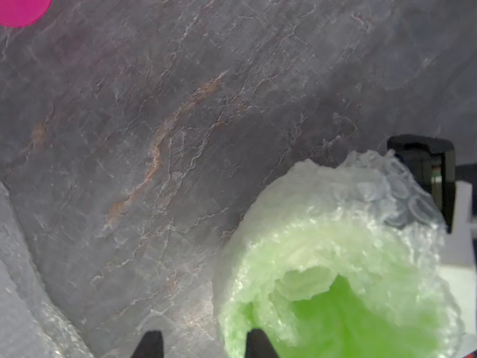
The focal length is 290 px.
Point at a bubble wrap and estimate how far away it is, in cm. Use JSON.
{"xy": [315, 227], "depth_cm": 11.4}
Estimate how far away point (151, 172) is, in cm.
28.1
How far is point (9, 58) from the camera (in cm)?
27.6
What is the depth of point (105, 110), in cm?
27.8
